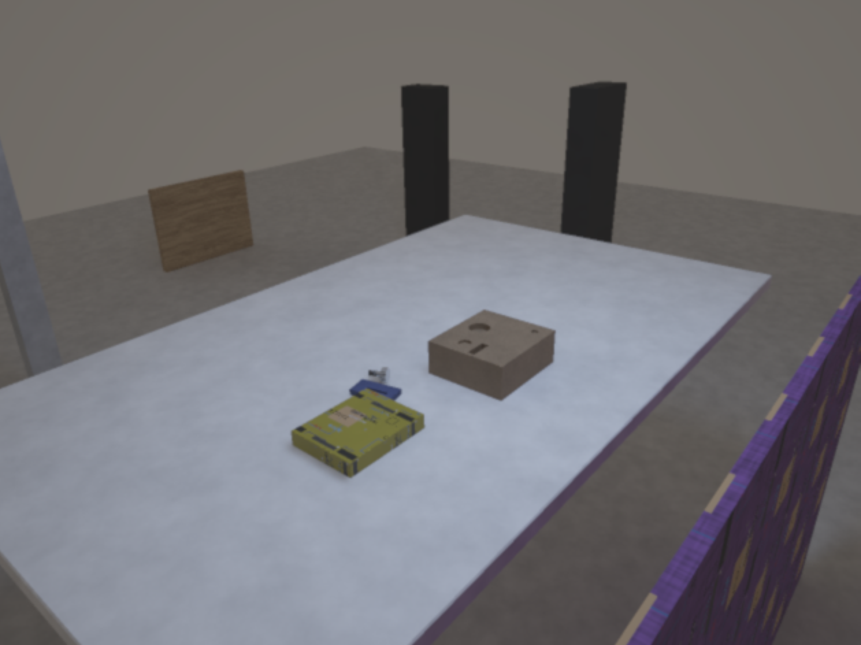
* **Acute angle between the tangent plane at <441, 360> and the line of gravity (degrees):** 0
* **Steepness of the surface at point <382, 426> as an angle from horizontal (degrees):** 0
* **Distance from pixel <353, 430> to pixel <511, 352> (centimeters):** 27.4
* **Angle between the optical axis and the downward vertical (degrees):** 65
